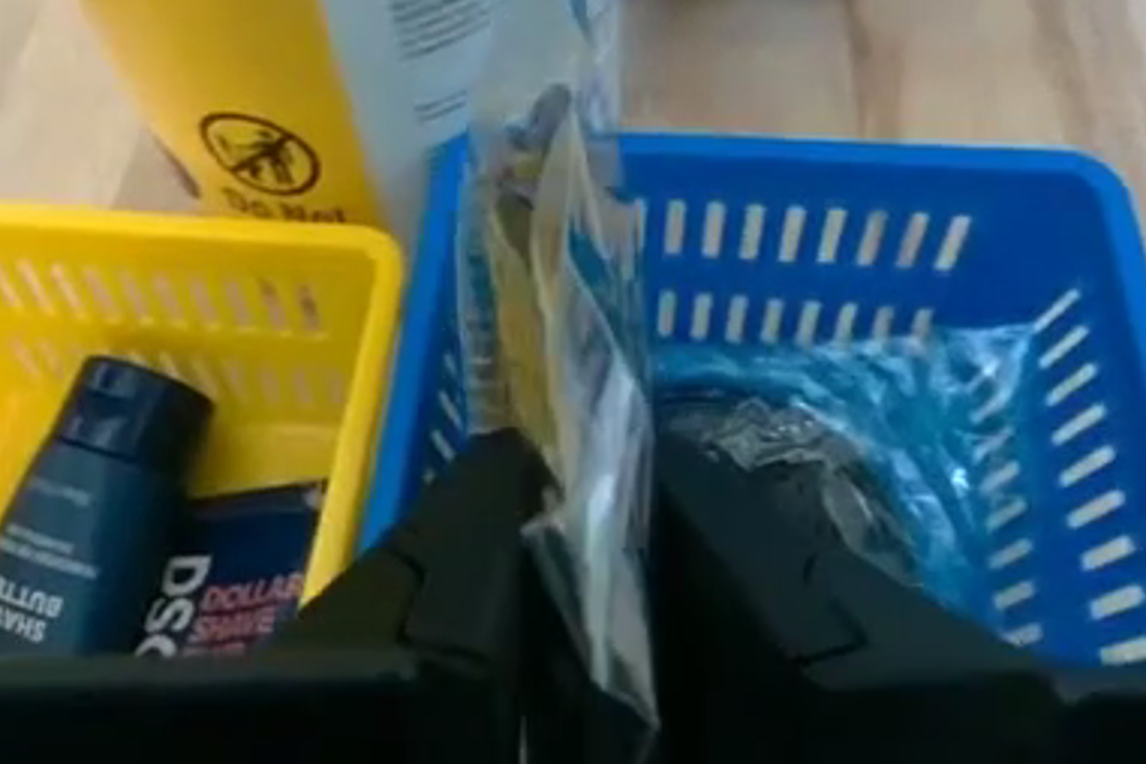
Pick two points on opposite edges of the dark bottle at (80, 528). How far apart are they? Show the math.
True size: about 3.0 cm
Opposite edges: (15, 496), (161, 569)
Apparent size = sqrt((161 - 15)^2 + (569 - 496)^2) = 163 px
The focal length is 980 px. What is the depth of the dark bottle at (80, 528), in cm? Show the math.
Distance = focal length * true size / apparent size = 980 * 3.0 / 163 = 18.0 cm
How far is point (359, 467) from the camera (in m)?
0.144
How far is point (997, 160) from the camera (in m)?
0.161
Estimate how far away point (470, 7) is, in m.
0.154
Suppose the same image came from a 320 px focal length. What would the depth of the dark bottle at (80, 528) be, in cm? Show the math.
Distance = focal length * true size / apparent size = 320 * 3.0 / 163 = 5.9 cm
